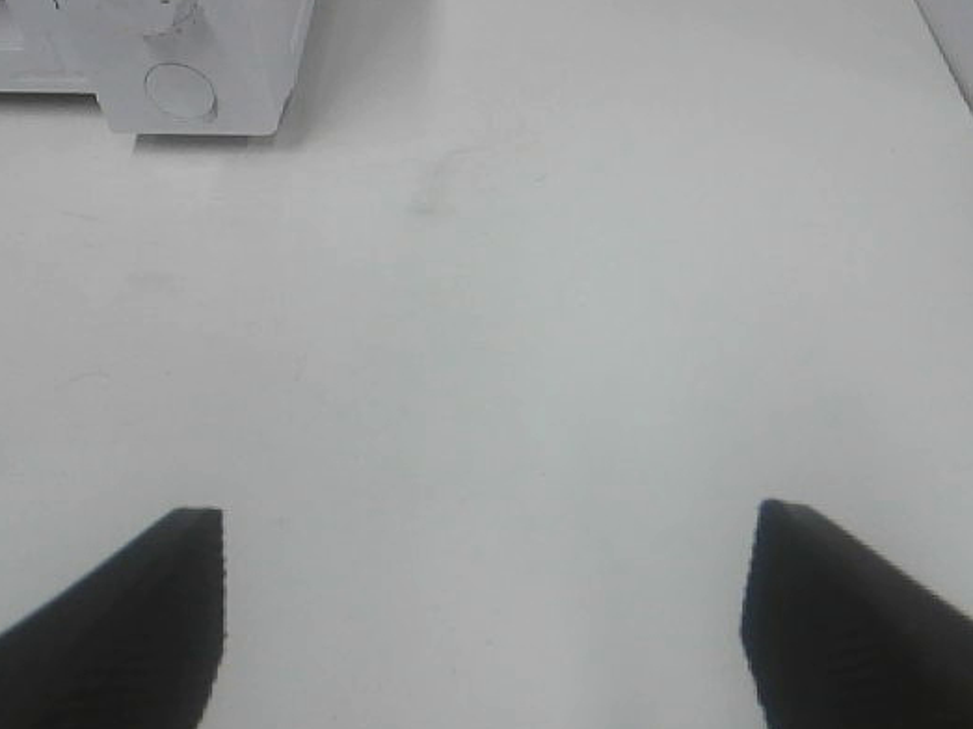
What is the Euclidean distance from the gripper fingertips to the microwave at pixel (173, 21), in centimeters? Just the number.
39.2
